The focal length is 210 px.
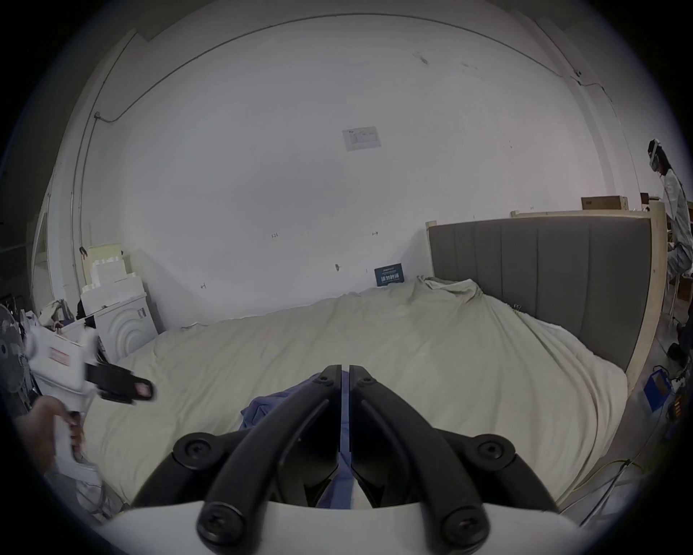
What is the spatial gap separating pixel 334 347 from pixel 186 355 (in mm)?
713

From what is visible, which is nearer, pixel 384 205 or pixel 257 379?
pixel 257 379

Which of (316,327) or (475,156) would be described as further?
(475,156)

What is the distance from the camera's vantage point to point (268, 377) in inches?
20.55

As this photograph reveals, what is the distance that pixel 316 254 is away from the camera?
4.097ft

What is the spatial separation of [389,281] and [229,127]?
1575 mm

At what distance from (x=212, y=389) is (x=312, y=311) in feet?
2.10

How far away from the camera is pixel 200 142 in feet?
3.40

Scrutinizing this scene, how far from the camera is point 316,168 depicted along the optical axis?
1.15 metres

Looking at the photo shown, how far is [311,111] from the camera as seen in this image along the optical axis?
3.515 ft

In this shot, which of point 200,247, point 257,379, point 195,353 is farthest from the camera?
point 200,247

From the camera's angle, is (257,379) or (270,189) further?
(270,189)

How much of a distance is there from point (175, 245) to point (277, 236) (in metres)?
0.86

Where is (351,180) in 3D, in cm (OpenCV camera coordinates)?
(2.6, -60.1, 117.9)

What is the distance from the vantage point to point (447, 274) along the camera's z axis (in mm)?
980

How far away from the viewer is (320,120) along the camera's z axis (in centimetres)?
109.0

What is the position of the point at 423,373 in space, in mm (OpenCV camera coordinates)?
(175, 220, 415)

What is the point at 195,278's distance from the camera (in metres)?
1.23

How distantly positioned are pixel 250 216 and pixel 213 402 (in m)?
1.09

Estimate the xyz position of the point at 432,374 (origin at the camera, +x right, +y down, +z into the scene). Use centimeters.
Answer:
(19.3, 21.8, 40.5)

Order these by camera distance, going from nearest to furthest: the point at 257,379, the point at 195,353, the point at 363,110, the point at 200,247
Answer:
the point at 257,379 < the point at 195,353 < the point at 363,110 < the point at 200,247

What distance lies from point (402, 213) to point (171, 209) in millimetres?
1680

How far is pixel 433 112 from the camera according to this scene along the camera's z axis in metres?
1.10
